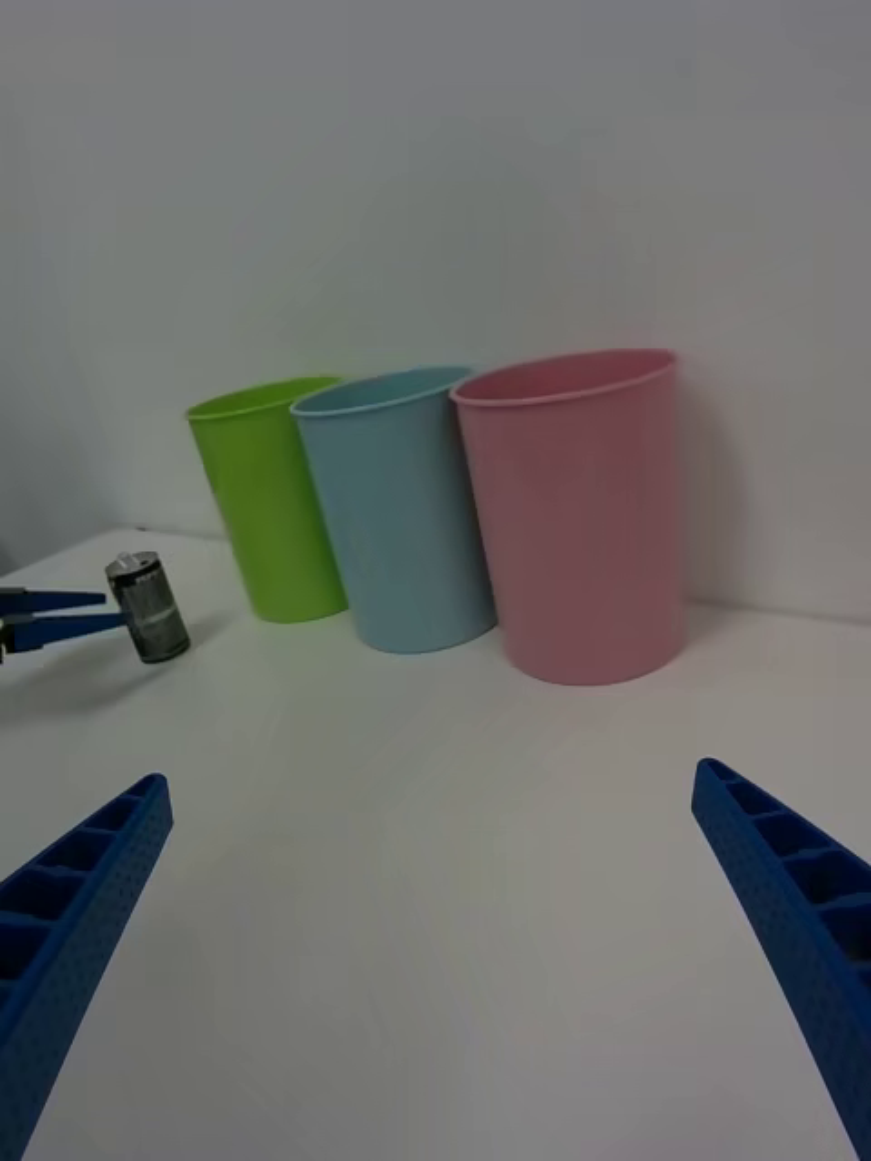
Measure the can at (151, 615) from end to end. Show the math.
True span: about 10.9 cm
Edges: (127, 553), (169, 659)
Span in pixels = sqrt((169 - 127)^2 + (659 - 553)^2) = 114 px
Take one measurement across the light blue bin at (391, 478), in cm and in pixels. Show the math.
True span: about 25.2 cm
Edges: (377, 377), (425, 651)
Span in pixels = sqrt((425 - 377)^2 + (651 - 377)^2) = 278 px
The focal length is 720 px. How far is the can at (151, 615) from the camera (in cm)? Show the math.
Depth = focal length * true span / span in pixels = 720 * 10.9 / 114 = 68.8 cm
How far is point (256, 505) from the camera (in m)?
0.66
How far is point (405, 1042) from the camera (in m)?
0.31
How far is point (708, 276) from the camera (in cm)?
46.2
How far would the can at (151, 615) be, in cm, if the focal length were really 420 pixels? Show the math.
Depth = focal length * true span / span in pixels = 420 * 10.9 / 114 = 40.2 cm
